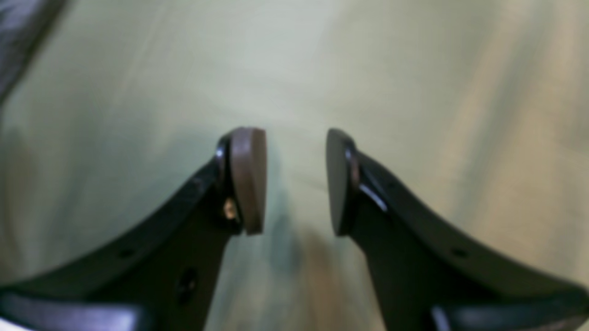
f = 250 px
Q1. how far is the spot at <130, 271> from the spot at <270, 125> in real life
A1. around 141 millimeters

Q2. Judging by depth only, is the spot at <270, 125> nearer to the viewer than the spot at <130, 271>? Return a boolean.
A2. false

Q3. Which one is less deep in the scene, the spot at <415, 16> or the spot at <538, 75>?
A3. the spot at <538, 75>

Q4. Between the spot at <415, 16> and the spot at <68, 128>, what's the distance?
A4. around 287 millimeters

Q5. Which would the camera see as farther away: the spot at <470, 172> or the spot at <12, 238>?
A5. the spot at <12, 238>

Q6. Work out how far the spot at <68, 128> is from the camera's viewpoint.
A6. around 210 millimeters

